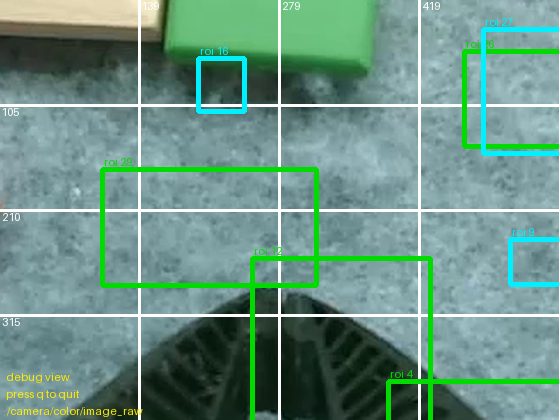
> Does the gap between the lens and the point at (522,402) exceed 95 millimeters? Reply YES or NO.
YES
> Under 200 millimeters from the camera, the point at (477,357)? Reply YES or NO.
YES
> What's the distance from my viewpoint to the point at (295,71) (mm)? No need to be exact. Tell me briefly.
The point at (295,71) sits 132 millimeters from the camera.
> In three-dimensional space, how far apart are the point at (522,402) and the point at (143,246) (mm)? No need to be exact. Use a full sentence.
The distance of the point at (522,402) from the point at (143,246) is about 71 millimeters.
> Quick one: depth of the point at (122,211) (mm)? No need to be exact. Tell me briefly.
The depth of the point at (122,211) is 141 millimeters.
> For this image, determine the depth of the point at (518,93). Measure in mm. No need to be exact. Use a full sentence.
Along the camera's viewing axis, the point at (518,93) is 137 millimeters out.
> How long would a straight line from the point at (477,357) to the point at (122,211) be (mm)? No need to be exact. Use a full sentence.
Between the point at (477,357) and the point at (122,211), the distance is 67 millimeters.
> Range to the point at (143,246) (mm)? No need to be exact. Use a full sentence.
The distance from the camera to the point at (143,246) comes out to 140 millimeters.
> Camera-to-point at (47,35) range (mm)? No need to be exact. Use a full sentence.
The camera is separated from the point at (47,35) by 139 millimeters.
